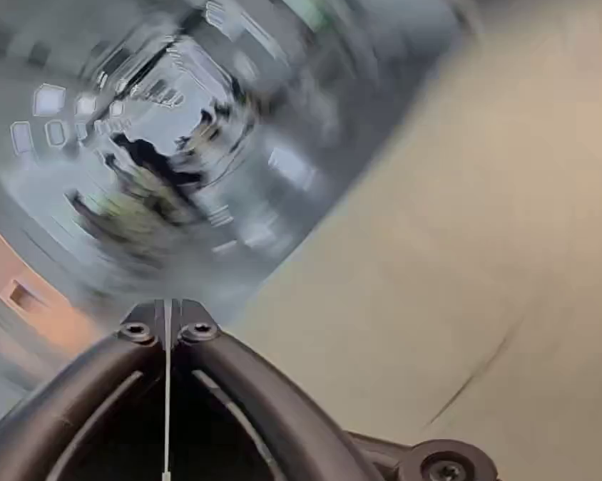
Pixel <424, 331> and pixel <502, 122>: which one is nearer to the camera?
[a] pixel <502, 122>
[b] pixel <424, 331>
b
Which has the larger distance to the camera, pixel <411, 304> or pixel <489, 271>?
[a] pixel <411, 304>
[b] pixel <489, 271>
a
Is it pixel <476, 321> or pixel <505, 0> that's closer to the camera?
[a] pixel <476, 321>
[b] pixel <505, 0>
a
